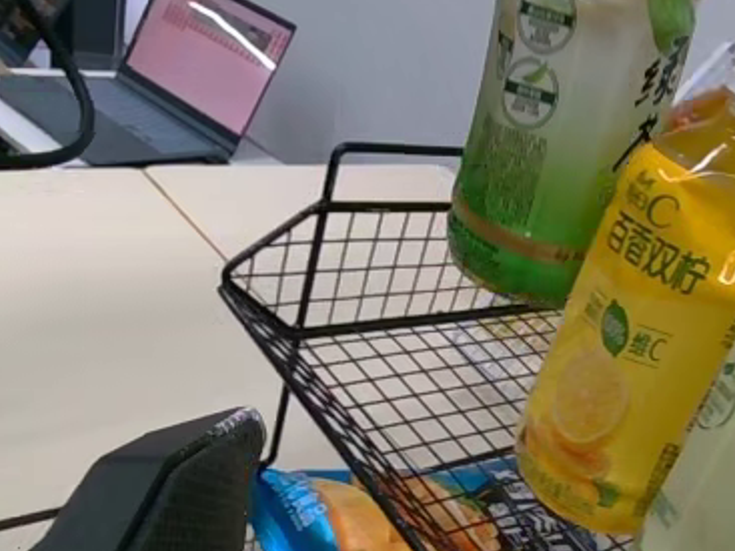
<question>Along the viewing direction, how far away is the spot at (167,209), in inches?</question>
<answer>roughly 29.5 in</answer>
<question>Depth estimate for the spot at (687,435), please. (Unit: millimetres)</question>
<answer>roughly 201 mm</answer>
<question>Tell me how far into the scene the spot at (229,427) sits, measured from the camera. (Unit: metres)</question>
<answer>roughly 0.094 m</answer>
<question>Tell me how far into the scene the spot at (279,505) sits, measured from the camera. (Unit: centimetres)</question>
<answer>roughly 33.5 cm</answer>
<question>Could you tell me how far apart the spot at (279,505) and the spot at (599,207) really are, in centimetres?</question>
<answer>roughly 18.6 cm</answer>
